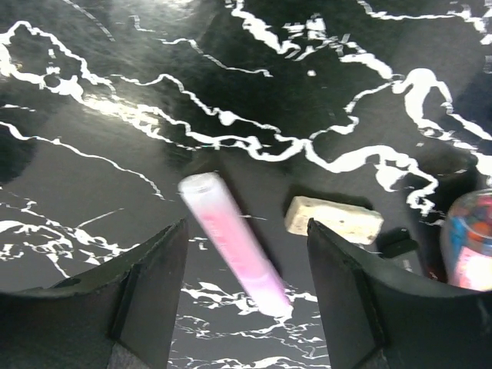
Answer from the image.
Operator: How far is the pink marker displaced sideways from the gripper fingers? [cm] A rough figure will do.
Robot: Left by 2 cm
